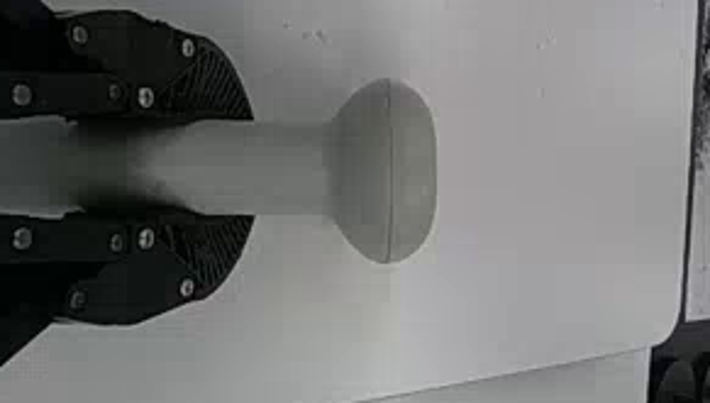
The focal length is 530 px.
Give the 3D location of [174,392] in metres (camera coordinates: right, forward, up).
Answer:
(-0.072, 0.230, -0.077)

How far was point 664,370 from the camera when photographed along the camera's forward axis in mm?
1918

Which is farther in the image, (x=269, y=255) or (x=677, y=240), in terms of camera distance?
(x=677, y=240)

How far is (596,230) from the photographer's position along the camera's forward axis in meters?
0.375

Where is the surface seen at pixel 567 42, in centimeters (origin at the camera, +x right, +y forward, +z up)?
(14.7, 34.6, 11.0)

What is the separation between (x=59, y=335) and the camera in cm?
20.8

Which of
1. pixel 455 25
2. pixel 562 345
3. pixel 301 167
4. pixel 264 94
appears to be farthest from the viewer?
pixel 562 345

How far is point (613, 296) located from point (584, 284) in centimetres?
4.0

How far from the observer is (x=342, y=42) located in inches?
9.98

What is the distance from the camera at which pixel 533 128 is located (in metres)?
0.331

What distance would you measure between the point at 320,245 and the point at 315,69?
0.083 meters

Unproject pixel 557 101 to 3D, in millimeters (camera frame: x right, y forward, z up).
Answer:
(137, 343, 68)

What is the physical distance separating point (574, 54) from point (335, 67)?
0.194 meters

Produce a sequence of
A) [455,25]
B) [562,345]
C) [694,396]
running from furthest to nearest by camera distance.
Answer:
[694,396], [562,345], [455,25]

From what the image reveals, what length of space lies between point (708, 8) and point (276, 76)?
244.3cm

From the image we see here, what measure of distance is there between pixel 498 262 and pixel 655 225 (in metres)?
0.192

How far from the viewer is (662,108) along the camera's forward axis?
41.8 centimetres

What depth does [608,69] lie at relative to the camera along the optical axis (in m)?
0.373

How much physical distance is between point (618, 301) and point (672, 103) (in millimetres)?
180

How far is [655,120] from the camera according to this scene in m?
0.413

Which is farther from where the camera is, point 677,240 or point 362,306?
point 677,240

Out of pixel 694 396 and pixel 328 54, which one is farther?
pixel 694 396

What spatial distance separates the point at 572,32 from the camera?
34.7 cm
